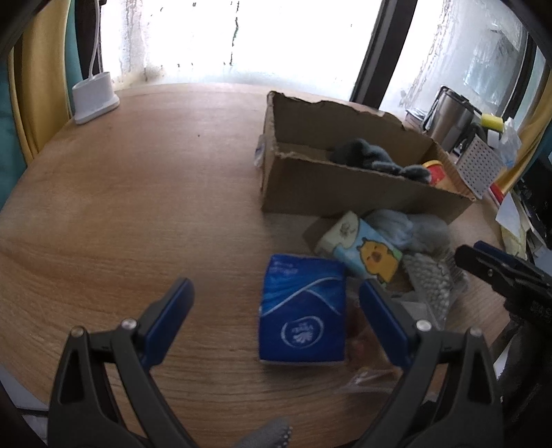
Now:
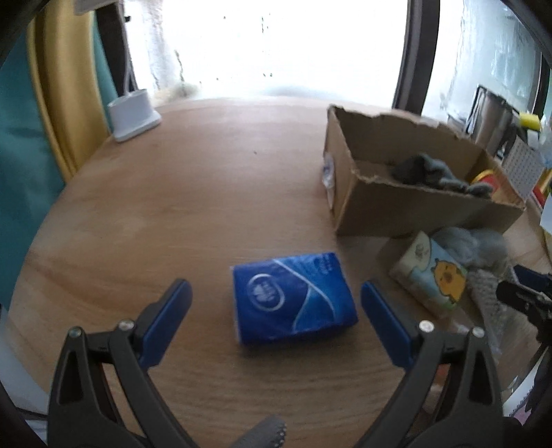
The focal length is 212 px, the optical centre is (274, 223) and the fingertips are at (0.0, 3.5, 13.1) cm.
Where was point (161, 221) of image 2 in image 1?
[106, 198]
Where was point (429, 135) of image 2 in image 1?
[372, 123]
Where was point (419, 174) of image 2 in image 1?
[357, 158]
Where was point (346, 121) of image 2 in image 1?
[283, 105]
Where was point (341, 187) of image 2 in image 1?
[267, 165]
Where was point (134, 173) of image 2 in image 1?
[89, 154]
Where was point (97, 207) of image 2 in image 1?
[52, 186]
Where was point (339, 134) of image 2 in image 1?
[271, 116]
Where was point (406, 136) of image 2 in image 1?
[347, 123]
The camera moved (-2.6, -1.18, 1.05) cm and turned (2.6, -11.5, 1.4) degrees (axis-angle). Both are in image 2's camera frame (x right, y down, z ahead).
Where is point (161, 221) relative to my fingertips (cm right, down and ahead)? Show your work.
Same point in image 1: (106, 198)
Lens distortion: too large to triangulate
Depth: about 18.5 cm
Right of the camera: about -10.9 cm
Down from the camera: about -0.1 cm
Offset = (right, down, depth) - fingertips = (-10.9, -0.1, 18.5) - (0.0, 3.5, 13.1) = (-10.9, -3.6, 5.4) cm
If I closed now, would that point be between the fingertips? no
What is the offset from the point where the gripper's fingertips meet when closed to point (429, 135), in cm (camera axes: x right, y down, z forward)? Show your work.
Same point in image 1: (372, 123)
Lens distortion: too large to triangulate
Depth: about 19.4 cm
Right of the camera: about 19.3 cm
Down from the camera: about -11.0 cm
Offset = (right, down, depth) - fingertips = (19.3, -11.0, 19.4) - (0.0, 3.5, 13.1) = (19.3, -14.5, 6.3) cm
If I closed now, would that point be between the fingertips? no
